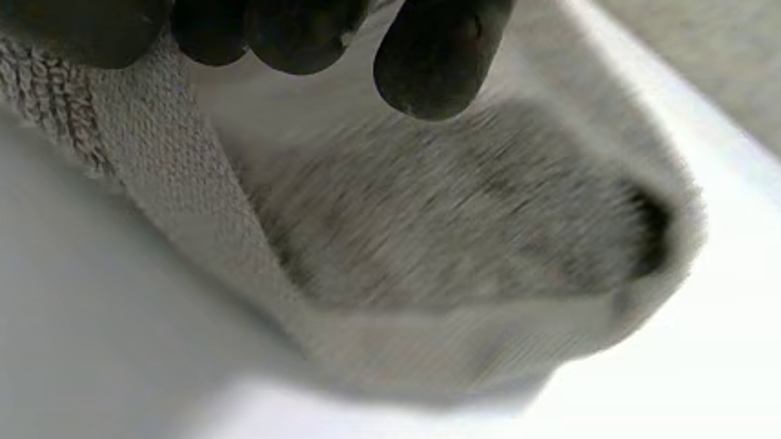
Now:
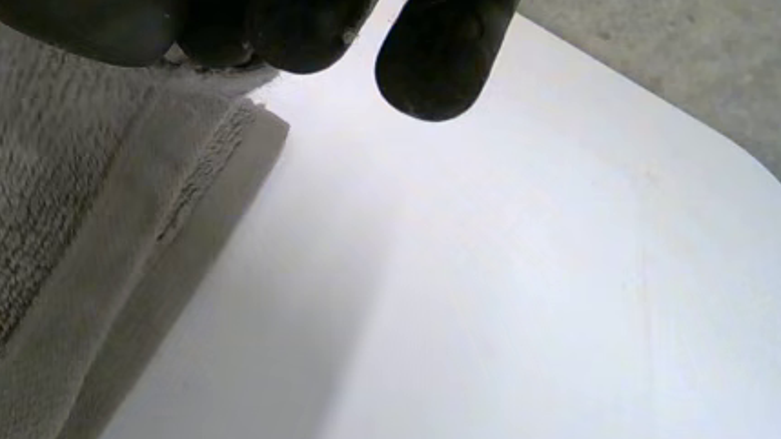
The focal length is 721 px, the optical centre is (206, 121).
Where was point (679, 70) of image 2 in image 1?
out of view
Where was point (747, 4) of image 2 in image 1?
out of view
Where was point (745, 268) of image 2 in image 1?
out of view
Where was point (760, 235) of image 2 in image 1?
out of view
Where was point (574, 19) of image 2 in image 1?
out of view
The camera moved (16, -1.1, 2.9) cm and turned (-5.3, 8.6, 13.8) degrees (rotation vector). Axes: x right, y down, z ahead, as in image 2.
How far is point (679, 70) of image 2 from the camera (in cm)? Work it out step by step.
In image 1: out of view, so can't triangulate
Depth: about 54.3 cm
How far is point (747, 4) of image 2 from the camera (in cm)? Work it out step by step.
In image 1: out of view, so can't triangulate
Depth: about 50.8 cm
